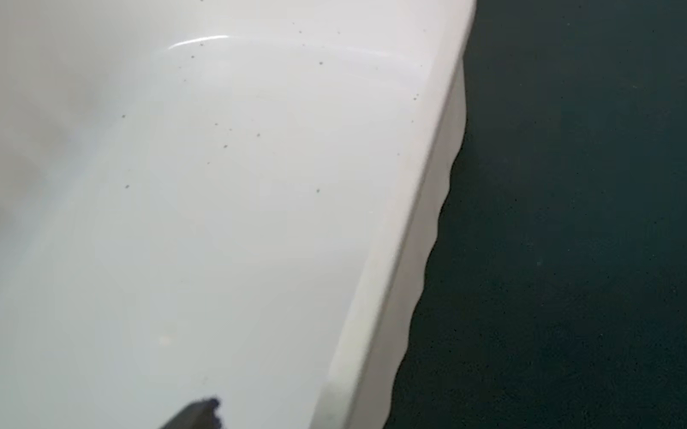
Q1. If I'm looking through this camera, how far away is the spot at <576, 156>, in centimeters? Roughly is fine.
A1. Maybe 19 cm.

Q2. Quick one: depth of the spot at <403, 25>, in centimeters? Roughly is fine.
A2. The depth is 22 cm.

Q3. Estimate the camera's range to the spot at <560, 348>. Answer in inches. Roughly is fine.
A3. About 7 in from the camera.

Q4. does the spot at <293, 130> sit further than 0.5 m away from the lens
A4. Nope.

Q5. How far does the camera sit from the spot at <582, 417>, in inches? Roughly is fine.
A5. 6 in.

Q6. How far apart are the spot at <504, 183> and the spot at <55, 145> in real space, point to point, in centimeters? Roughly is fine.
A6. They're about 16 cm apart.

